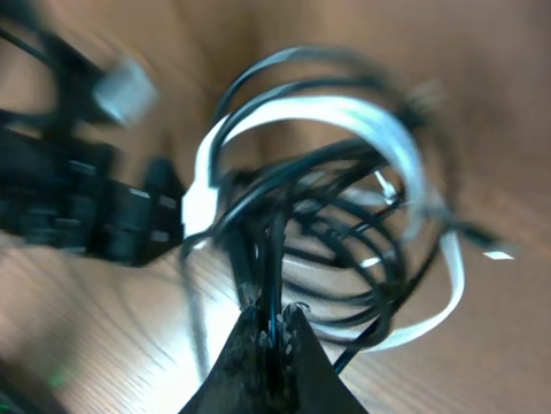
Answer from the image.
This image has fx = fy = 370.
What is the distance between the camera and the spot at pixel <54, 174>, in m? 0.206m
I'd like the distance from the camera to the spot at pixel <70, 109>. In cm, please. 23.8cm
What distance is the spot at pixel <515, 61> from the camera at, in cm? 34.0cm
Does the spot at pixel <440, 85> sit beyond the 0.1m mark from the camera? yep
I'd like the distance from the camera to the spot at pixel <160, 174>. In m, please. 0.228m
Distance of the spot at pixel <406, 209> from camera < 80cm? yep
